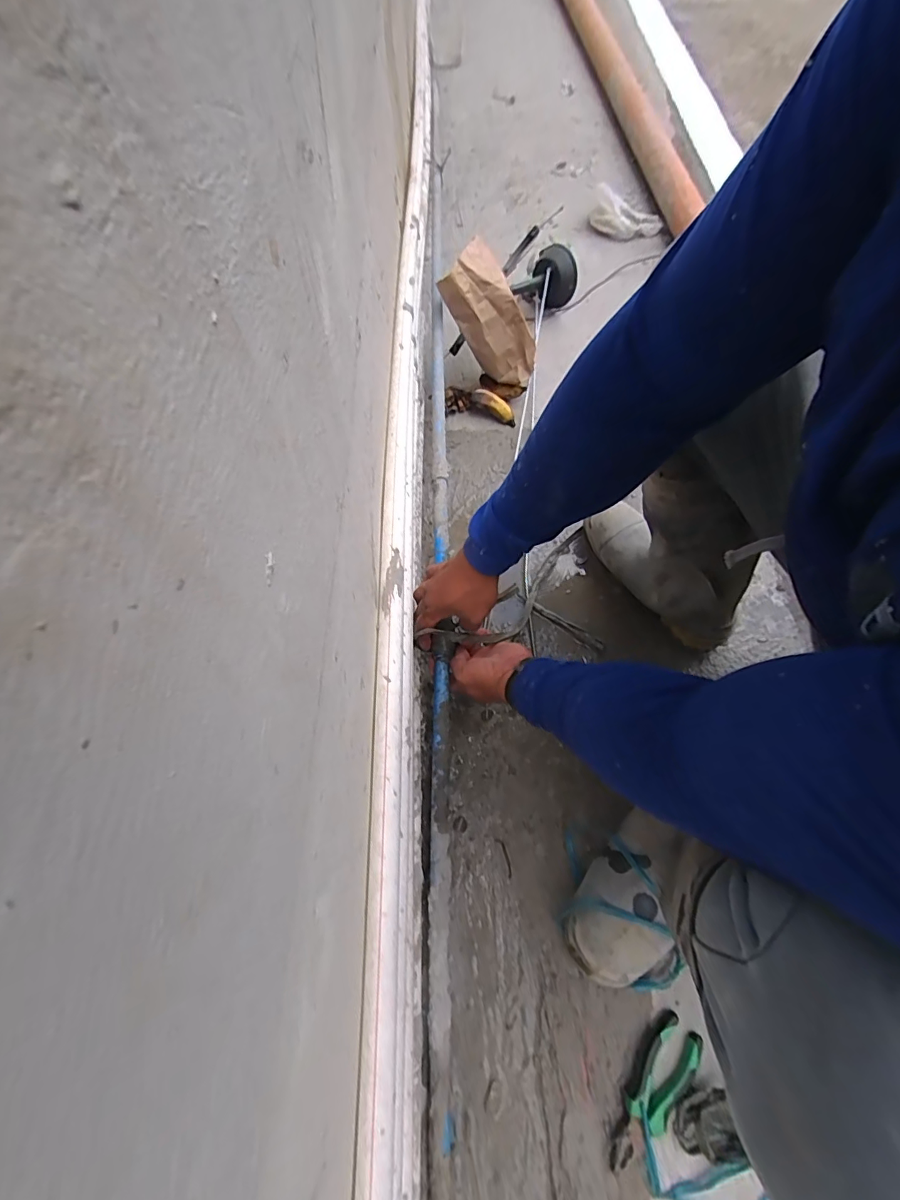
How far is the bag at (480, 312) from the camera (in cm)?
86.2
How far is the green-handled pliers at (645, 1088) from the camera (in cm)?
51.8
